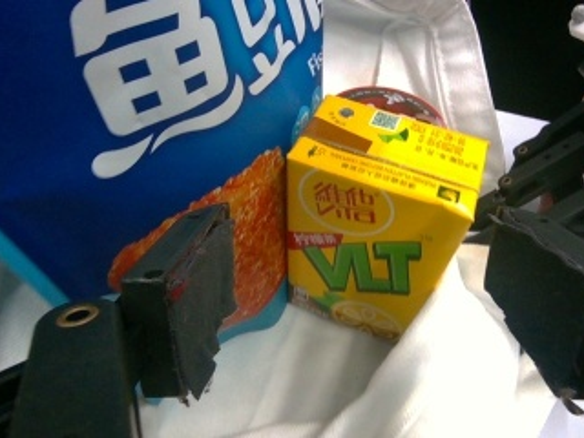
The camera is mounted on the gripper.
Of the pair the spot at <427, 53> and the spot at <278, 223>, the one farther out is the spot at <427, 53>.
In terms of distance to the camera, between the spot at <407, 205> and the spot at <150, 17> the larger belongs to the spot at <407, 205>.
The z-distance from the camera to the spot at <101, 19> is 0.079m.
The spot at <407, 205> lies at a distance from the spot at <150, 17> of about 0.086m.
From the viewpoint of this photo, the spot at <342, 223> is 0.145m away.
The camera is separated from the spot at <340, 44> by 0.255m.
